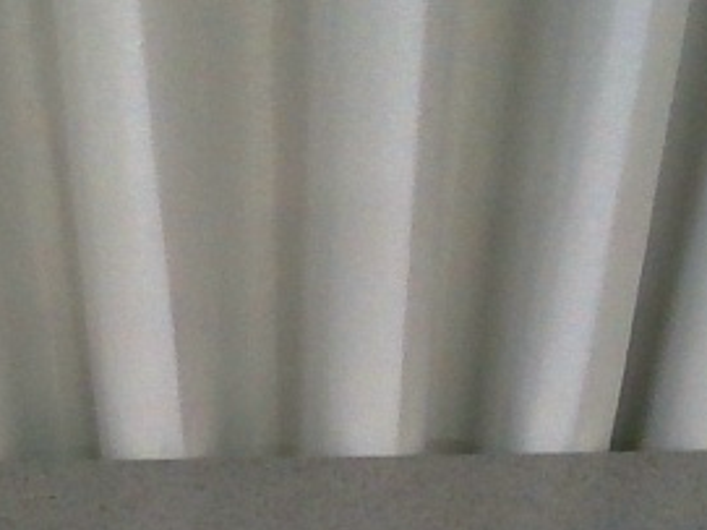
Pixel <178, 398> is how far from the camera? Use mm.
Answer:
632 millimetres
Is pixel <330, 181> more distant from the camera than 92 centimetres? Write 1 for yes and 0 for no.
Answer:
0
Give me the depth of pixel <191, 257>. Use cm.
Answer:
60.8 centimetres
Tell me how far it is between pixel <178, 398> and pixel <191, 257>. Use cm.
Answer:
9.1 centimetres
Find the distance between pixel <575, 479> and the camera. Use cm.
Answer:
63.9 centimetres
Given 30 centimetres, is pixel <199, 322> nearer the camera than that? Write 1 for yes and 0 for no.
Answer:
0
